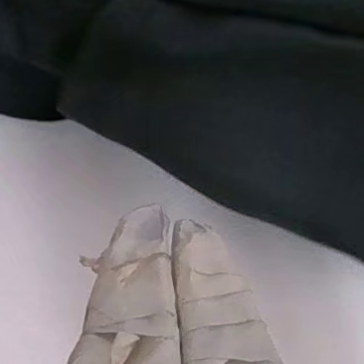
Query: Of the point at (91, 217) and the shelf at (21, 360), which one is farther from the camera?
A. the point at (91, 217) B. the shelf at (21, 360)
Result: A
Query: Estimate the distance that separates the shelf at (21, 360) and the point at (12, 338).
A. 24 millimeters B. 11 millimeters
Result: B
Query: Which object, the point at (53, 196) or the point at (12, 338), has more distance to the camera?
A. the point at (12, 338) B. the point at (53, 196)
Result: B
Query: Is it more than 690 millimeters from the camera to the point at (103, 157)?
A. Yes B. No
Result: B
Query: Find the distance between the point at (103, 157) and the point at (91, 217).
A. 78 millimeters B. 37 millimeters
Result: B
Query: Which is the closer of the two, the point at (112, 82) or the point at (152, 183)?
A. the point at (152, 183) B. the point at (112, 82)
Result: B
